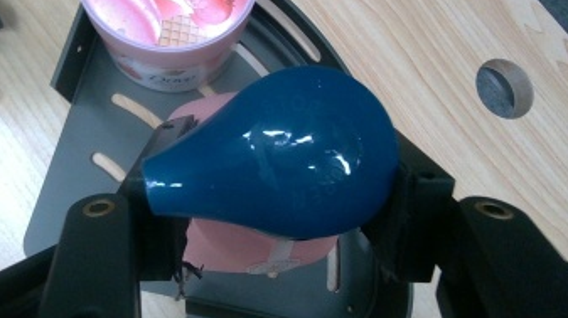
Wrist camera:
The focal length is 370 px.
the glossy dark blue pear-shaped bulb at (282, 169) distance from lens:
7.2 cm
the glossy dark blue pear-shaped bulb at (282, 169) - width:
3.4 cm
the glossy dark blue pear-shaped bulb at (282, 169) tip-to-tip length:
5.0 cm
